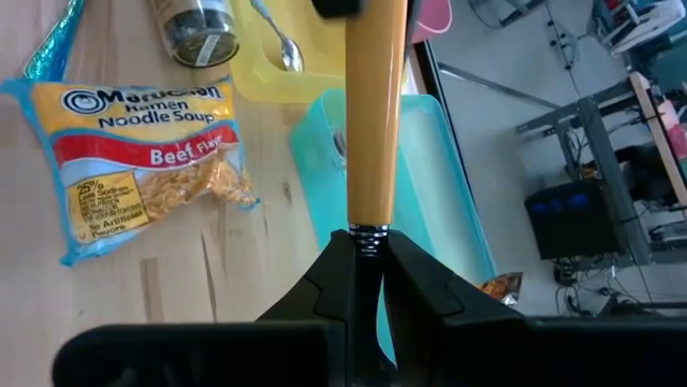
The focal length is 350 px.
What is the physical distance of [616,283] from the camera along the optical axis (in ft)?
9.20

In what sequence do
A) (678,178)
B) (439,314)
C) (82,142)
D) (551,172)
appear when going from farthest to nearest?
1. (551,172)
2. (678,178)
3. (82,142)
4. (439,314)

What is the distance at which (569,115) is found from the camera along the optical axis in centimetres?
279.2

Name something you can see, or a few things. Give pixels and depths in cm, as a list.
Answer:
- wooden-handled utensil (375, 118): 9.7 cm
- ramen packet (135, 161): 21.2 cm

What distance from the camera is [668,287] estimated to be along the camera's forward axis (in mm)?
3489

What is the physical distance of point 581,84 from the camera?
4.01 metres

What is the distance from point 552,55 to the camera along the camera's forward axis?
165.34 inches

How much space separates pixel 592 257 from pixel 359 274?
2.97m

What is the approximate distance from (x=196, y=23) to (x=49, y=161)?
5.42 inches

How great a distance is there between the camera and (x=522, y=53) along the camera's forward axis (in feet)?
11.85

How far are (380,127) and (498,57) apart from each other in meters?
3.58

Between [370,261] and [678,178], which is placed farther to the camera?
[678,178]

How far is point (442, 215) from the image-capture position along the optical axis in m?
0.44

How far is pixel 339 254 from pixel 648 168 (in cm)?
357.6

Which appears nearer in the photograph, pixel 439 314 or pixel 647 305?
pixel 439 314

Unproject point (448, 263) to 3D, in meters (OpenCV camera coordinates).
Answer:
(0.135, 0.093, 0.444)

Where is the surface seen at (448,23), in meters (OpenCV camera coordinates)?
(0.145, -0.227, 0.473)

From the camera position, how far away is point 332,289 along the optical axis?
0.07 metres
